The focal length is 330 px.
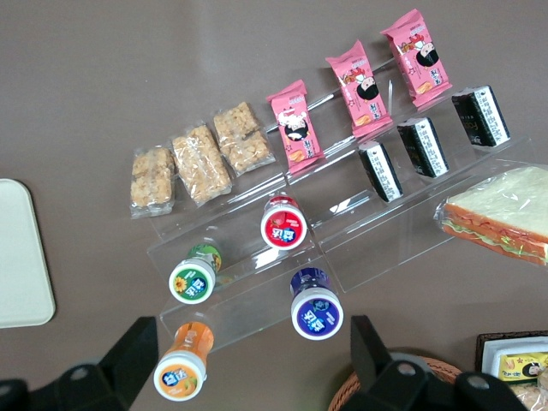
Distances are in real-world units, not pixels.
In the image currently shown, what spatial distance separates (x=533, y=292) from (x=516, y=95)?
0.353m

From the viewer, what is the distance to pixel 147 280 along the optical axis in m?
0.588

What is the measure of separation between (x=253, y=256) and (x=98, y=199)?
282 mm

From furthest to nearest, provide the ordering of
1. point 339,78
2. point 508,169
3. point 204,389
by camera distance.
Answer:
point 204,389, point 339,78, point 508,169

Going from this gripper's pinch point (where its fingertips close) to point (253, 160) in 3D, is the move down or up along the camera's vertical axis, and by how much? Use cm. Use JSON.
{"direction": "up", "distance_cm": 12.1}

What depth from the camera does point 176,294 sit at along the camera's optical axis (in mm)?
410

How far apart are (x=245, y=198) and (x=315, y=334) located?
272 millimetres

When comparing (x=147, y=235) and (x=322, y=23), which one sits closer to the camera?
(x=322, y=23)

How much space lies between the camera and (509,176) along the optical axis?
1.235ft

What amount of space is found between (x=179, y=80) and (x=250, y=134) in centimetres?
14.8

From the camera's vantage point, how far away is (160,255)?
57.9 centimetres

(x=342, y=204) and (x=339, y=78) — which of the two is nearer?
(x=339, y=78)

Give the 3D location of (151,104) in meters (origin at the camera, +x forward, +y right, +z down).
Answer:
(0.531, -0.203, -0.165)

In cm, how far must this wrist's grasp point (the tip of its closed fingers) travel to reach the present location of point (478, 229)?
31.7

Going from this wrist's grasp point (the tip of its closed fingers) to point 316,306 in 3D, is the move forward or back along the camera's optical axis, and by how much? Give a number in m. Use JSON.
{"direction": "forward", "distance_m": 0.193}

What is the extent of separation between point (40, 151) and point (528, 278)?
0.879 meters

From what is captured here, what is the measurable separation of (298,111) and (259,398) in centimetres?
53.8

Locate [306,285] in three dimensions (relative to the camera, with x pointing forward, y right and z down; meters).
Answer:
(0.373, 0.032, 0.090)

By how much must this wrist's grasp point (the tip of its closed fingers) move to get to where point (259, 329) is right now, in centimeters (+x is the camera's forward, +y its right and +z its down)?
(30.2, -1.5, 11.8)

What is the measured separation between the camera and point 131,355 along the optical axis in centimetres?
11.5

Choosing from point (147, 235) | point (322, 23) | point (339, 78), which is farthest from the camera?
point (147, 235)

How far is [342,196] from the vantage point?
1.842ft

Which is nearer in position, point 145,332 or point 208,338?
point 145,332

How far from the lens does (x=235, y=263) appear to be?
0.582m

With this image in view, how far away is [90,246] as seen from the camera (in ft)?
1.888

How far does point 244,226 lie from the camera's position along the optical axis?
0.569m

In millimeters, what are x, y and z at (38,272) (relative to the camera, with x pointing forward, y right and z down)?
(582, -425, 119)
